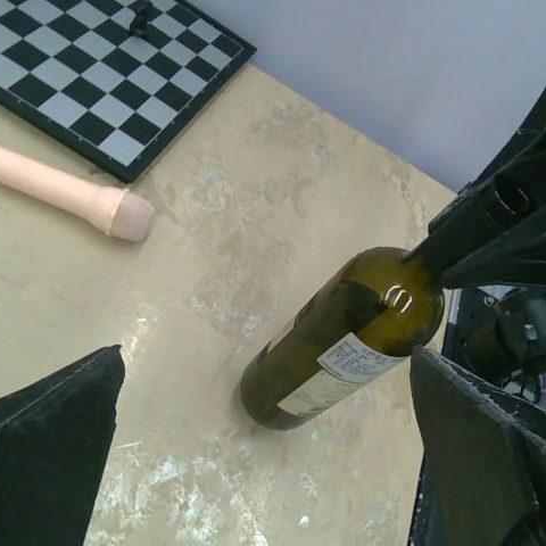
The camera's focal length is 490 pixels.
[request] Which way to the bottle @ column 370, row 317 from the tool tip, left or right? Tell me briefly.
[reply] Right for the bottle @ column 370, row 317.
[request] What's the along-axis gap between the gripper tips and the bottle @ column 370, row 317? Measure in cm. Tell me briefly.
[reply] Around 9.6 centimetres to go.
